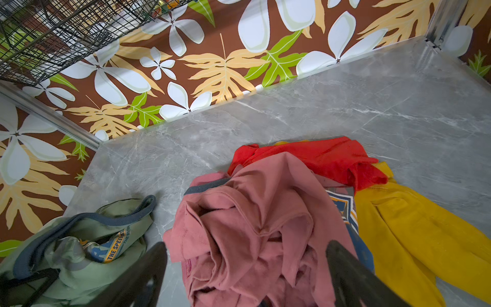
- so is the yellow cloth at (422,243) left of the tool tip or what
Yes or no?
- No.
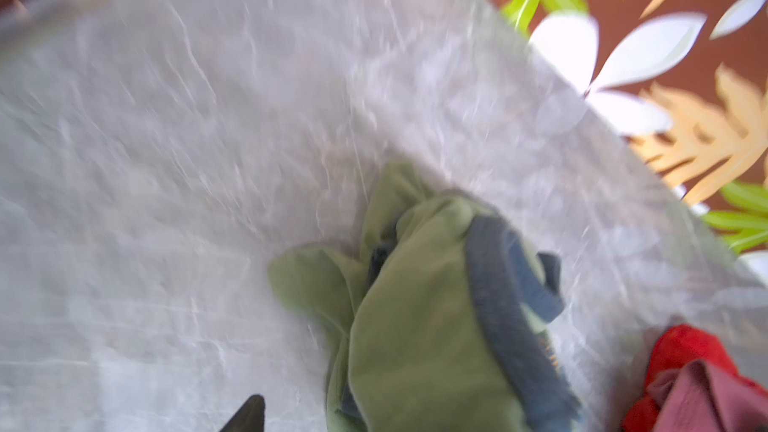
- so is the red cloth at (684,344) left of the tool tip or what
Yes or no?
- No.
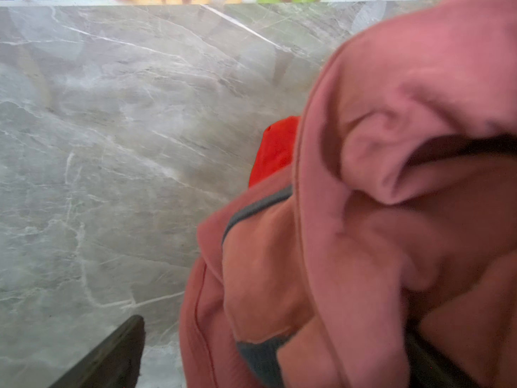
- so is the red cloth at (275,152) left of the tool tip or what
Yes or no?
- No.
